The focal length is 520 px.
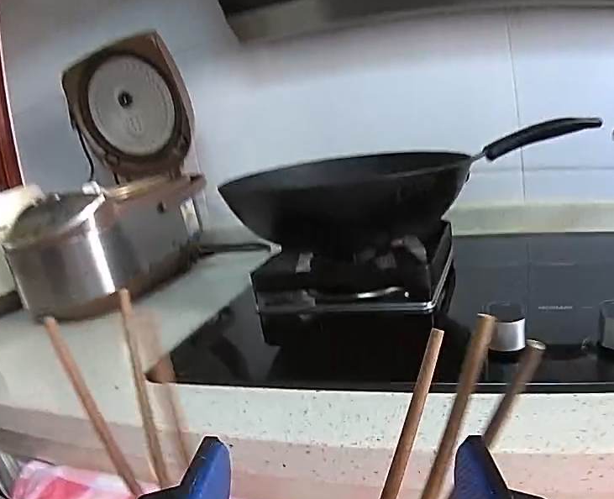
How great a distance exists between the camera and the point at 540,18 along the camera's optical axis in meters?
0.727

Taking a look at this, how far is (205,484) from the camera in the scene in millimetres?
99

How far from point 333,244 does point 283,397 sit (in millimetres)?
201

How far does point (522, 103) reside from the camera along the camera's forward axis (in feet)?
2.563

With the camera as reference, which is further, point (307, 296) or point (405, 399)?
point (307, 296)

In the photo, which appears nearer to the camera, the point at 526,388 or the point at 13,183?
the point at 526,388

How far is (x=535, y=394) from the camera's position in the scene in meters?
0.363

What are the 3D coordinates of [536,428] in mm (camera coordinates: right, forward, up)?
(160, 321, -121)

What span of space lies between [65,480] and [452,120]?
0.776 metres

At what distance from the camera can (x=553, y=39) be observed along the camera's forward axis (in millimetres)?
731

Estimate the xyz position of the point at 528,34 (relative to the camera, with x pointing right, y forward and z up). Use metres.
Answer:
(0.350, 0.743, 0.362)

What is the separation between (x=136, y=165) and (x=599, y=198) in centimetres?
85.0

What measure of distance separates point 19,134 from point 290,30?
0.818m

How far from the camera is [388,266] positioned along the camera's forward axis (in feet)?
1.839

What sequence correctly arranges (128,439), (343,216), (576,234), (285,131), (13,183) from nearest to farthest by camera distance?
(128,439)
(343,216)
(576,234)
(285,131)
(13,183)

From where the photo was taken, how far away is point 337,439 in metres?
0.355

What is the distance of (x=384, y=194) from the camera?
503 mm

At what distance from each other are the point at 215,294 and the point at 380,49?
489mm

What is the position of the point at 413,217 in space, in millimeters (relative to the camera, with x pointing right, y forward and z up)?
(112, 543, 35)

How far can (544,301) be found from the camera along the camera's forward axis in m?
0.513

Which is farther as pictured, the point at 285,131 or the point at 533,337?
the point at 285,131

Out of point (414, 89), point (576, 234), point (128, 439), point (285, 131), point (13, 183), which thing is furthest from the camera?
point (13, 183)

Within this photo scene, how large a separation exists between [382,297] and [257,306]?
0.496 feet
